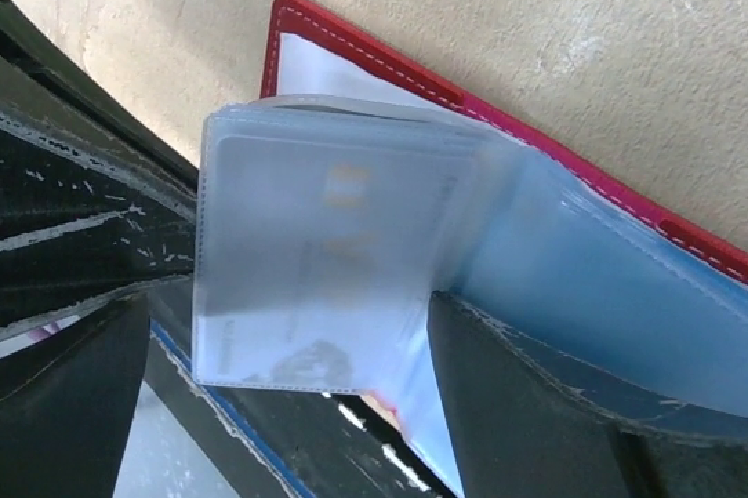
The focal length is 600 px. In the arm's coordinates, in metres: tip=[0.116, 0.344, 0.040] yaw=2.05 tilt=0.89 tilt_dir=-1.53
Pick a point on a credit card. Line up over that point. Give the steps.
Credit card: pixel (319, 239)
Where the gripper would land: (284, 311)
Error right in the picture ≈ 0.009 m
Error up in the picture ≈ 0.024 m
Picture right, in the arm's axes = (cos(yaw), sin(yaw)) = (cos(2.05), sin(2.05)) = (-0.461, 0.887)
Picture up, in the arm's axes = (-sin(yaw), cos(yaw)) = (-0.887, -0.461)
Move = error right × picture right + error up × picture up = 0.009 × (-0.461, 0.887) + 0.024 × (-0.887, -0.461) = (-0.025, -0.003) m
Goal = tip + move = (0.116, 0.344) + (-0.025, -0.003) = (0.091, 0.341) m
Length of the move = √((-0.025)² + (-0.003)²) = 0.025 m
Lined up already (within 0.02 m)? 0.025 ≥ 0.02, so no
